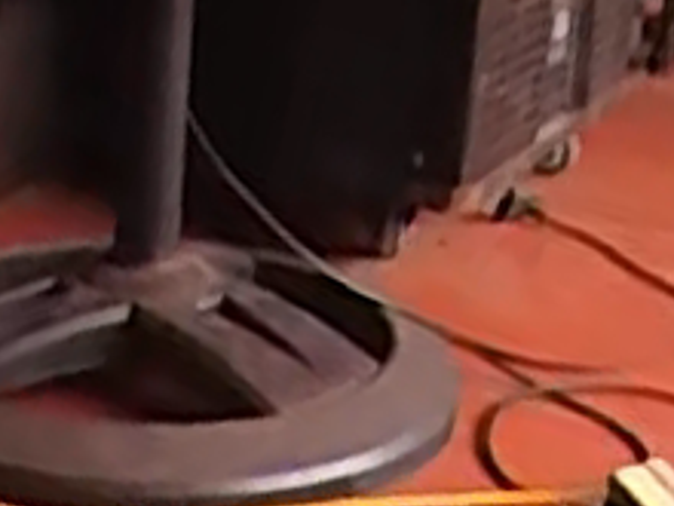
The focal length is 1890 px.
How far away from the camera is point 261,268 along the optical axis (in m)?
1.277

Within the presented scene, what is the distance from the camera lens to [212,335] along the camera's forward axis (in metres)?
1.156

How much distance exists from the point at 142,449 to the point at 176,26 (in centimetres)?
34.9

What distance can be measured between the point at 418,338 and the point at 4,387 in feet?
0.991

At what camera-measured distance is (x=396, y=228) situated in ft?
4.782

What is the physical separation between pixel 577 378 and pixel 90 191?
0.409m

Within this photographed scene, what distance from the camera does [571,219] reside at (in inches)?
65.09

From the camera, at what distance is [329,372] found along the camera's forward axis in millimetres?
1135

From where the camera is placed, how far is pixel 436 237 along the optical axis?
1.524 m

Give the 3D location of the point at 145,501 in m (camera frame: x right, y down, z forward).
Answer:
(-0.104, 0.135, 1.025)

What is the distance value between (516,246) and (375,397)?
16.72 inches

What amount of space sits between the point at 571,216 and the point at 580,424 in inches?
18.22

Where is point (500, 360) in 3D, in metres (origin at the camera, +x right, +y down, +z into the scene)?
(0.110, 0.073, 1.307)

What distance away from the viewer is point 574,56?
63.86 inches

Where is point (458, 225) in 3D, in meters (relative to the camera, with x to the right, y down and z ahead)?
(0.096, -0.022, 1.542)

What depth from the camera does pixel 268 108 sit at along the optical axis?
1313 millimetres

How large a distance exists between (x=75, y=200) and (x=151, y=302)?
12.74 inches

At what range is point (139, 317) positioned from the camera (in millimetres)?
1161
